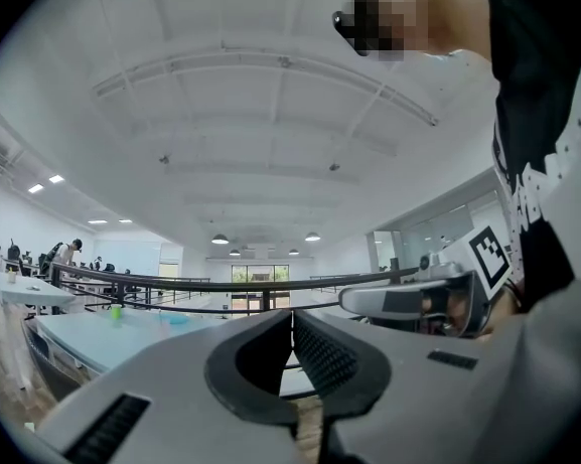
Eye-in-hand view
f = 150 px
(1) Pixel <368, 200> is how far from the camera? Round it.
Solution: 4.4m
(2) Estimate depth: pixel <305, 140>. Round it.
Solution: 3.1m
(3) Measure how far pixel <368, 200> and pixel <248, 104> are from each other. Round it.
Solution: 4.1m
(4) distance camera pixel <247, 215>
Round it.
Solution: 6.1m
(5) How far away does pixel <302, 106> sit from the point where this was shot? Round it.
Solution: 2.3m
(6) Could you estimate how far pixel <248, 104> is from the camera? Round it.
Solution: 2.1m
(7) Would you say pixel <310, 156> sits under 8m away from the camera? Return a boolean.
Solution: true
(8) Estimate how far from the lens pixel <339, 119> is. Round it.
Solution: 2.5m
